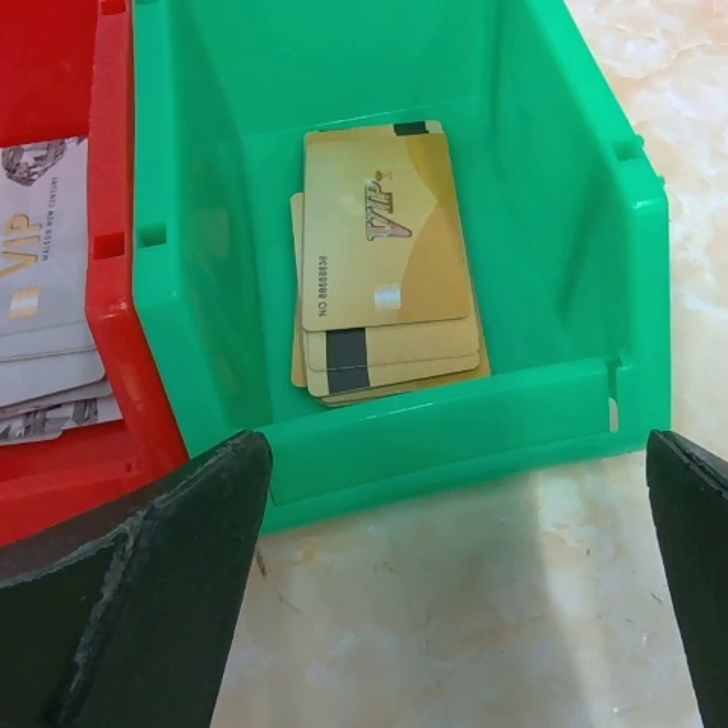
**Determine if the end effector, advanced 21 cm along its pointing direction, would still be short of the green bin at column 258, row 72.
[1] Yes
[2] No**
[2]

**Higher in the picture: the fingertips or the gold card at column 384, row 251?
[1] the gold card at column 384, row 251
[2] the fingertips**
[1]

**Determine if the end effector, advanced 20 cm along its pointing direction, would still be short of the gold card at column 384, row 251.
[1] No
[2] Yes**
[1]

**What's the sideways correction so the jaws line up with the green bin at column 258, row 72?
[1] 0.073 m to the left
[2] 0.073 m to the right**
[1]

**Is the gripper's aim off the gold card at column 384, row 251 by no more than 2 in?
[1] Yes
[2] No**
[1]

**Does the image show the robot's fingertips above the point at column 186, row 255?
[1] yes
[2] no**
[2]

